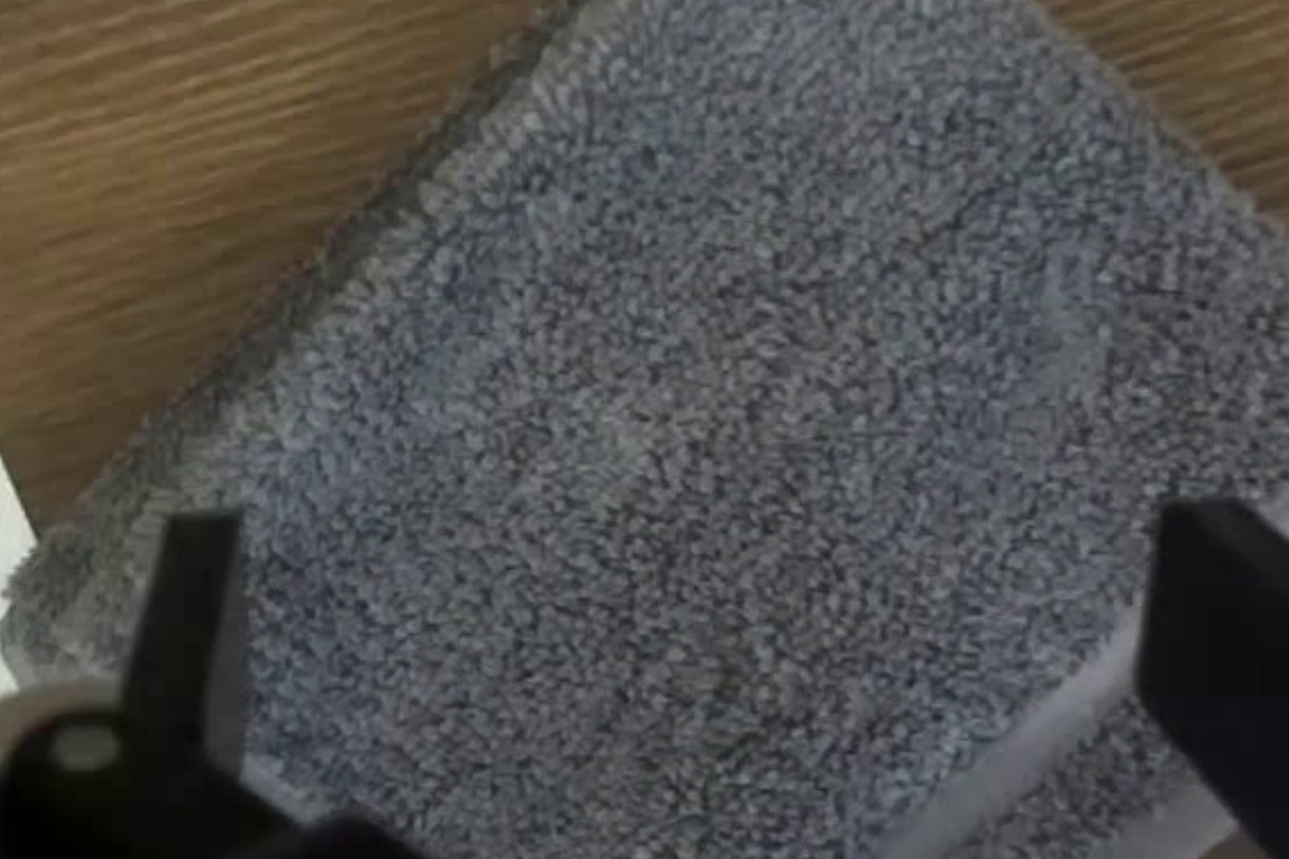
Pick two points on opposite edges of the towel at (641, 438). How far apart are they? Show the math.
Real size ~ 13.0 cm
Edges: (379, 189), (1013, 792)
Apparent size = sqrt((1013 - 379)**2 + (792 - 189)**2) = 875 px
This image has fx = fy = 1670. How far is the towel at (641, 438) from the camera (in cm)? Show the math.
Depth = focal length * real size / apparent size = 1670 * 13.0 / 875 = 24.8 cm
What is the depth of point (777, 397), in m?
0.239
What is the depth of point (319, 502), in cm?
24.3
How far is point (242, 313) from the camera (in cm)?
26.2
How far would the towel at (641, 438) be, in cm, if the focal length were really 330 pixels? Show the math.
Depth = focal length * real size / apparent size = 330 * 13.0 / 875 = 4.9 cm
